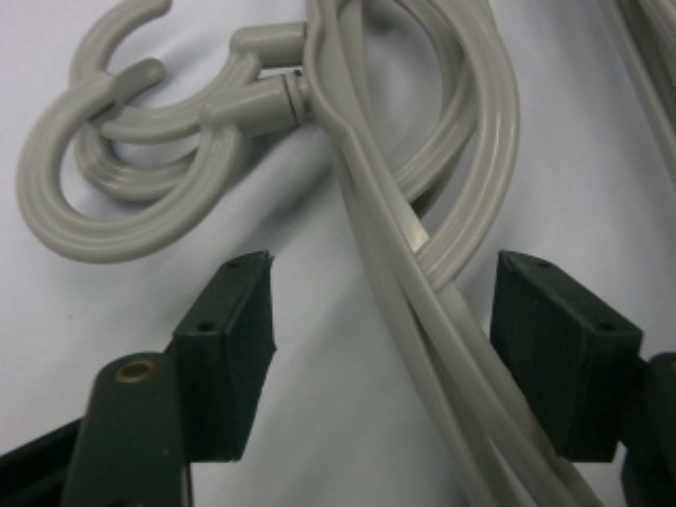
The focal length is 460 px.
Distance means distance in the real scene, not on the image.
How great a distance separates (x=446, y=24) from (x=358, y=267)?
0.278 ft

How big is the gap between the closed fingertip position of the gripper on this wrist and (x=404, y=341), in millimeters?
16

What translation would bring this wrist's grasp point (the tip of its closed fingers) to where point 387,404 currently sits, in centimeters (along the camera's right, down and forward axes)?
(0.1, 3.4, 1.0)

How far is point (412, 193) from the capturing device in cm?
13.1

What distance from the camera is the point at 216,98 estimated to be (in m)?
0.137

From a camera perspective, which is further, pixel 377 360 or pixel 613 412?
pixel 377 360

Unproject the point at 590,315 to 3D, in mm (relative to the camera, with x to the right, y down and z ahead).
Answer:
(40, 10, 71)

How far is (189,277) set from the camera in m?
0.140

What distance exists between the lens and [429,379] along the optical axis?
10.7 cm

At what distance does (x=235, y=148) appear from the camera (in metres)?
0.134

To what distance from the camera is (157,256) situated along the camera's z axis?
0.143m

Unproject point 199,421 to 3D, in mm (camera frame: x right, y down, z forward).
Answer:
(-21, 26, 71)

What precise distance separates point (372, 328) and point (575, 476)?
0.213ft

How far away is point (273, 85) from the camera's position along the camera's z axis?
0.440 ft

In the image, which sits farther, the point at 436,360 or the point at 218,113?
the point at 218,113

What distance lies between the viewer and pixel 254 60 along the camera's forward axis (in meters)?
0.140

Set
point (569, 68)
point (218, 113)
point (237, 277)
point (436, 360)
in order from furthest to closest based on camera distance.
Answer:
point (569, 68)
point (218, 113)
point (436, 360)
point (237, 277)

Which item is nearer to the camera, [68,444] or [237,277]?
[68,444]

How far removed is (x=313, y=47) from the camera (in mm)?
134

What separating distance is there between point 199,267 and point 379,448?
0.244 feet

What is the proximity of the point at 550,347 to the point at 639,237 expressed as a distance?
8.8 cm

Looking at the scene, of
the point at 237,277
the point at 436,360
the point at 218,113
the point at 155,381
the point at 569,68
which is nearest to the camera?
the point at 155,381

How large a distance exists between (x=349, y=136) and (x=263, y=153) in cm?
4.6

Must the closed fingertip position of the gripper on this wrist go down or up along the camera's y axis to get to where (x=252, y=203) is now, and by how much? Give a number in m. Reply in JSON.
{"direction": "up", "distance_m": 0.023}

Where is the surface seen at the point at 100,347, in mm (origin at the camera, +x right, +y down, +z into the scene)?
(-68, 27, 132)

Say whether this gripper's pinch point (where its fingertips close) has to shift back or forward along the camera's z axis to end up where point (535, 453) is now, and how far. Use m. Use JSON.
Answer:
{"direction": "back", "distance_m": 0.034}

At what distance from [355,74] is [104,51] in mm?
88
